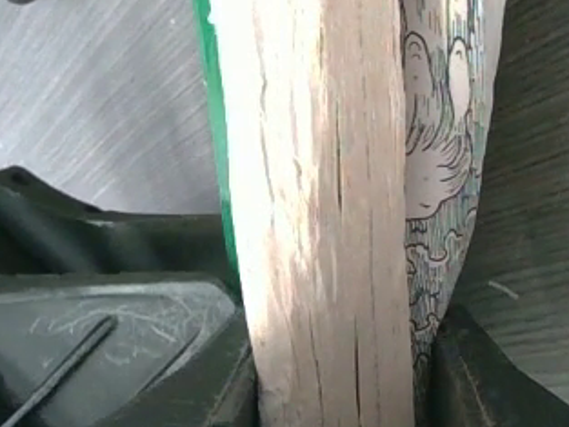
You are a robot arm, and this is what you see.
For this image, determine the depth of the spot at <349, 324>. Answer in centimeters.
10.4 cm.
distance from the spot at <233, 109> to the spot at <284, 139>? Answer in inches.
0.3 in.
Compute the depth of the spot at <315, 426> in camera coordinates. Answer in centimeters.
10.5 cm.
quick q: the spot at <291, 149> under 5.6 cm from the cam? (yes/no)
No.
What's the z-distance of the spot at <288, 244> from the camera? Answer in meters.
0.102 m.
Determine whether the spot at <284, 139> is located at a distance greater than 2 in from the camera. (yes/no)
Yes.
